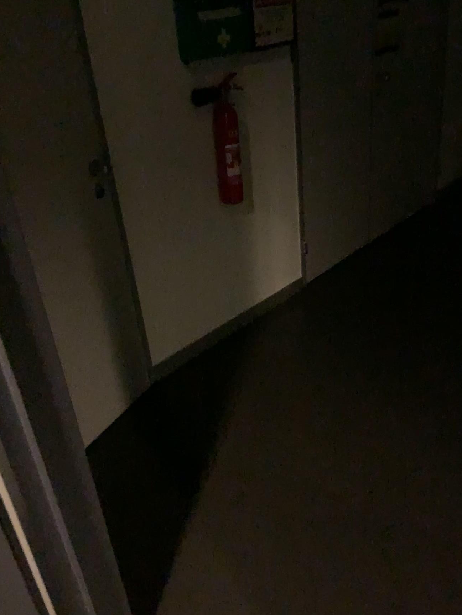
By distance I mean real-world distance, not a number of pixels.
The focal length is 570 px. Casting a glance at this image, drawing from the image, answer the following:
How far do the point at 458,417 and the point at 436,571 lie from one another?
71 cm

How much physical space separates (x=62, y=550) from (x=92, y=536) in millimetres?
112

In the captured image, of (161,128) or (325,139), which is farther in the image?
(325,139)

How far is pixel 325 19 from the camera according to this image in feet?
9.13

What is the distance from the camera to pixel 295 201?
3.02m

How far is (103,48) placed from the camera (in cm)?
196

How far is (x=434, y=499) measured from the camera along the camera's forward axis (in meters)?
1.86

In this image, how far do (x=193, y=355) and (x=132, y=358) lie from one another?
15.4 inches

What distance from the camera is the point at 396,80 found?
11.3 ft

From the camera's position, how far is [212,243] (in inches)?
104

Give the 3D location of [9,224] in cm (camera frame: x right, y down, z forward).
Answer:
(-36, -13, 93)

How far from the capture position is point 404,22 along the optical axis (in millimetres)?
3342

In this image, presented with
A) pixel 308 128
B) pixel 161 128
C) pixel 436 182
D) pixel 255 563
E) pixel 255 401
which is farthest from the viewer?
pixel 436 182

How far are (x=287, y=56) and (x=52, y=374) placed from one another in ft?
6.92

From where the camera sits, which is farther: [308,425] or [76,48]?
[308,425]

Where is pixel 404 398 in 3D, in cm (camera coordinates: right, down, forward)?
(70, 37, 231)

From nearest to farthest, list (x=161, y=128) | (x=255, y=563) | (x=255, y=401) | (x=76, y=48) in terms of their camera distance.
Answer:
1. (x=255, y=563)
2. (x=76, y=48)
3. (x=161, y=128)
4. (x=255, y=401)

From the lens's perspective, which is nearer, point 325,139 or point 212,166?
point 212,166

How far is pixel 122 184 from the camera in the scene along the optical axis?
2.16m

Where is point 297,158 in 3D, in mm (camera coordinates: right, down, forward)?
(346, -770, 2931)

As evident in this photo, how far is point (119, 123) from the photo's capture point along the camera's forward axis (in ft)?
6.82

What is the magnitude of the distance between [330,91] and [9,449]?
256 centimetres

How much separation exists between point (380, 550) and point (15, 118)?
5.54ft
